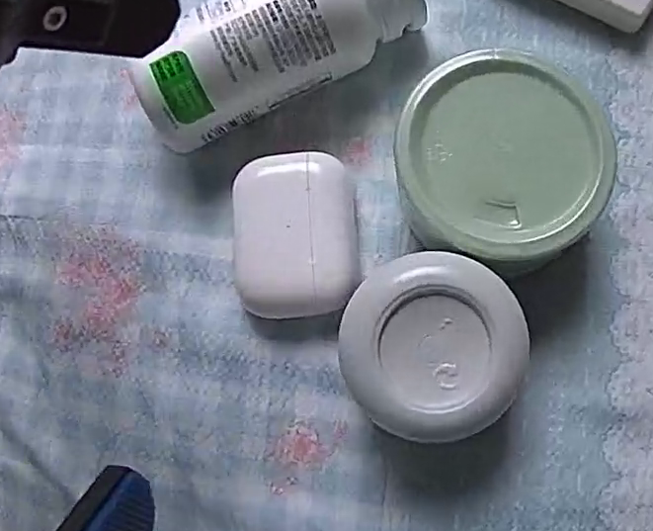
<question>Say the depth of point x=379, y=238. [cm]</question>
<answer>In this image, the depth of point x=379, y=238 is roughly 21.8 cm.</answer>
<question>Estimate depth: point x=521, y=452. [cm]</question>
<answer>From the lens, point x=521, y=452 is about 19.4 cm away.</answer>
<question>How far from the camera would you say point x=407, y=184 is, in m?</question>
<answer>Point x=407, y=184 appears at a camera distance of 0.178 m.</answer>
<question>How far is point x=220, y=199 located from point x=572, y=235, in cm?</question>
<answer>A straight line from point x=220, y=199 to point x=572, y=235 would be 13.1 cm long.</answer>
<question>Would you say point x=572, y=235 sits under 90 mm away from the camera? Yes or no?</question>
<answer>No</answer>
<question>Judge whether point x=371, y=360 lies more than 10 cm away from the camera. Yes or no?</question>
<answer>Yes</answer>
